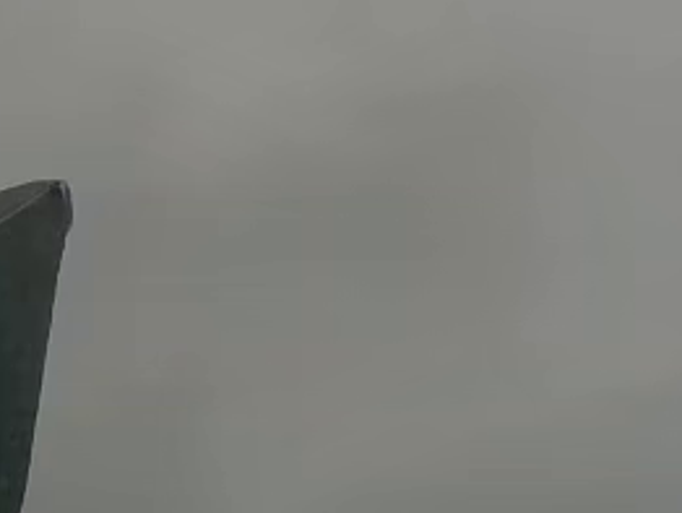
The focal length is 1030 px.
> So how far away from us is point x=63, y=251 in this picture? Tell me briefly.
Relative to the camera, point x=63, y=251 sits at a depth of 0.106 metres.
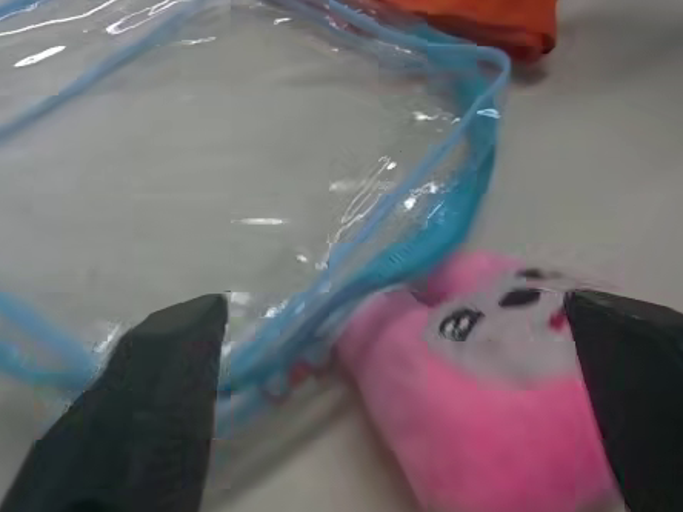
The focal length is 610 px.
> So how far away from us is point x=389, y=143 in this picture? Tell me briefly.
Relative to the camera, point x=389, y=143 sits at a depth of 0.271 metres.
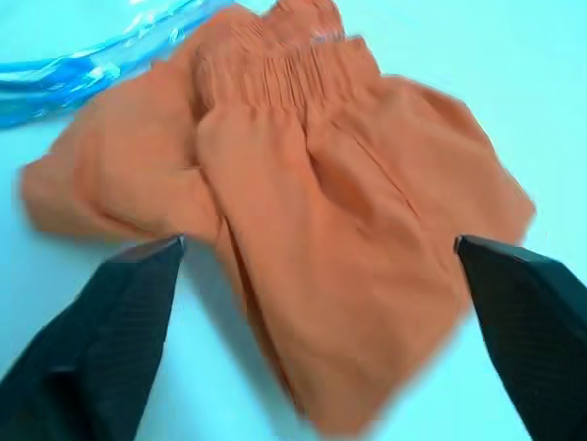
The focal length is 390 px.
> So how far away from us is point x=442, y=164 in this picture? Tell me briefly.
Relative to the camera, point x=442, y=164 sits at a depth of 0.189 metres.
